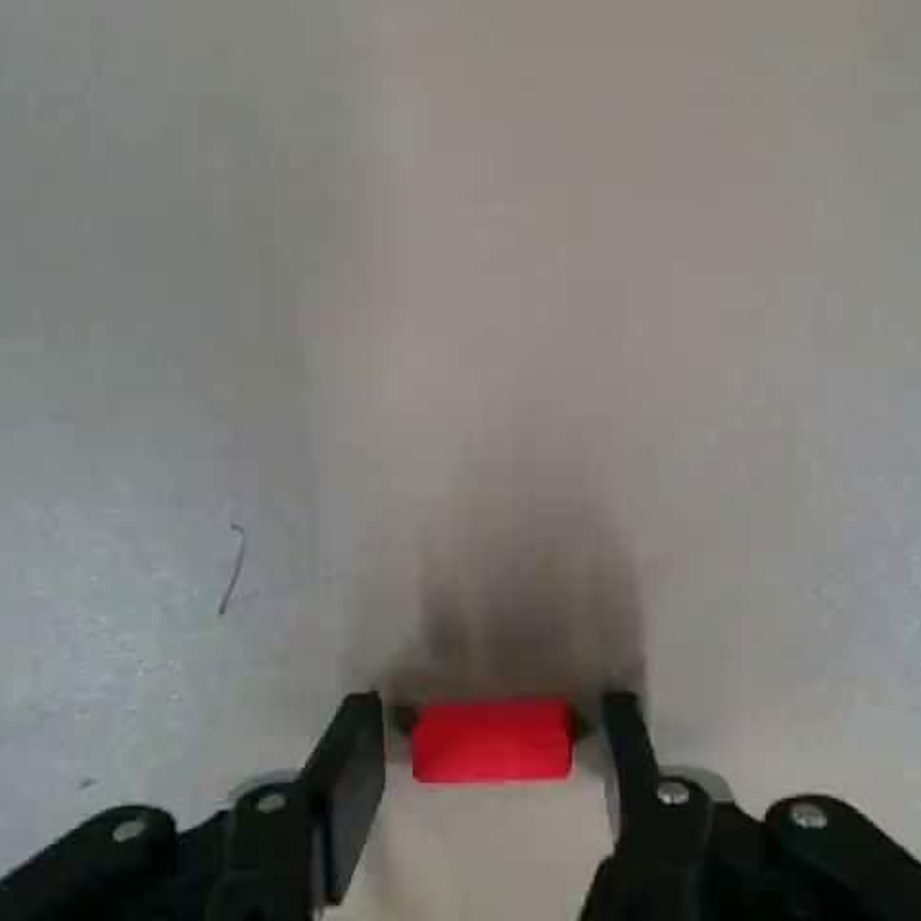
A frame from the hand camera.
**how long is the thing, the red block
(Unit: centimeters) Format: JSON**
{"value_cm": 3.2}

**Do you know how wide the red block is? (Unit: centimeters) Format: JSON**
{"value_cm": 1.5}

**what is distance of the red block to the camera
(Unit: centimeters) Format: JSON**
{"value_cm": 14.5}

